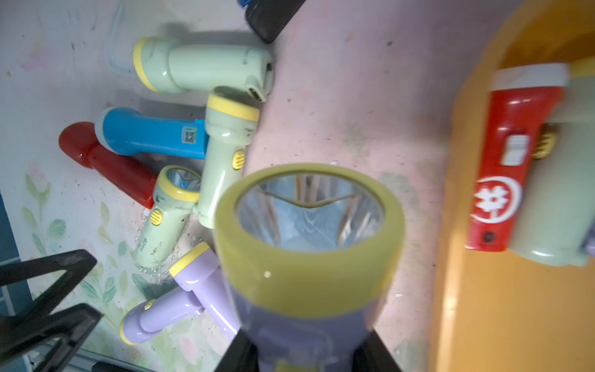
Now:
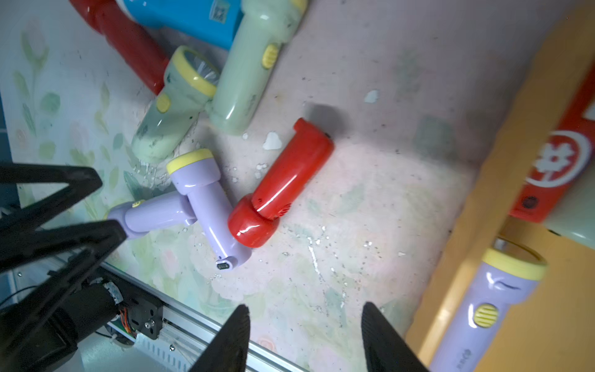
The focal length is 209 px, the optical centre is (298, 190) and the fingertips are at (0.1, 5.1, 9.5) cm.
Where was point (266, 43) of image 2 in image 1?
[232, 152]
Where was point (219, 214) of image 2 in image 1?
[223, 297]
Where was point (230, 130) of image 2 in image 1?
[217, 225]
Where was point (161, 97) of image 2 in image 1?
[153, 213]
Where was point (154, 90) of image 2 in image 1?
[146, 205]
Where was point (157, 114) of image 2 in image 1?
[153, 227]
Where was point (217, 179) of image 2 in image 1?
[217, 266]
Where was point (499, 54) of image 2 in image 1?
[425, 113]
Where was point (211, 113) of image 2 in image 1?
[199, 216]
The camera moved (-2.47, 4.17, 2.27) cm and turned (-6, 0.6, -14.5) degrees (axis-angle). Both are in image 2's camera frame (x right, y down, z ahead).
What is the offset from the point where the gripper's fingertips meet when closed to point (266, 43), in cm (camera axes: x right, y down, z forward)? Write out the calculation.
Same point in image 1: (232, 152)
Lens distortion: small, but non-square pixels can throw off triangulation
Depth by eye ≈ 16.7 cm
Right of the camera ≈ -2.6 cm
Down from the camera ≈ -11.0 cm
From the fingertips = (right, down, depth) − fingertips = (-2.6, -11.0, 16.7) − (0.1, 5.1, 9.5) = (-2.7, -16.1, 7.2) cm
Is that point where the fingertips would close? no
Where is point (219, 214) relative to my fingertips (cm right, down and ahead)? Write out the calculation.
Same point in image 1: (223, 297)
Lens distortion: small, but non-square pixels can throw off triangulation
Depth by eye ≈ 21.4 cm
Right of the camera ≈ -8.1 cm
Down from the camera ≈ 2.2 cm
From the fingertips = (right, down, depth) − fingertips = (-8.1, 2.2, 21.4) − (0.1, 5.1, 9.5) = (-8.2, -2.9, 11.9) cm
Is that point where the fingertips would close? no
